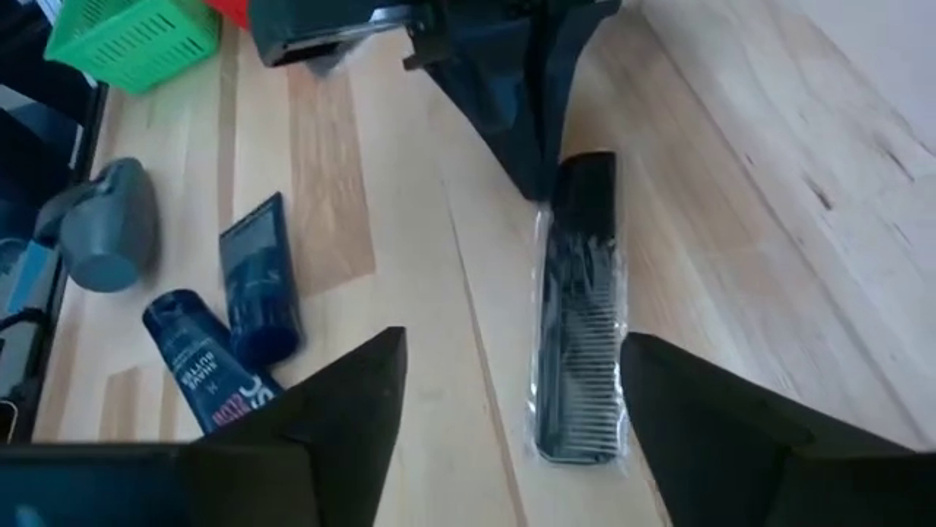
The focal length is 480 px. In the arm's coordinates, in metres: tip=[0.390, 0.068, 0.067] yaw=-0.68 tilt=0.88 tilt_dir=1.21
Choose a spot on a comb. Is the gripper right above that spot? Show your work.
Comb: at (579, 397)
Where the gripper would land: (574, 404)
Gap right in the picture ≈ 0.003 m
Gap up in the picture ≈ 0.003 m
Picture right, in the arm's axes = (cos(yaw), sin(yaw)) = (cos(-0.68), sin(-0.68)) = (0.778, -0.629)
Picture up, in the arm's axes = (-sin(yaw), cos(yaw)) = (0.629, 0.778)
Move = gap right × picture right + gap up × picture up = 0.003 × (0.778, -0.629) + 0.003 × (0.629, 0.778) = (0.004, 0.000) m
Goal = tip + move = (0.390, 0.068) + (0.004, 0.000) = (0.394, 0.068) m
Length of the move = √(0.004² + 0.000²) = 0.004 m
Lined up (within 0.02 m)? 0.004 < 0.02, so yes
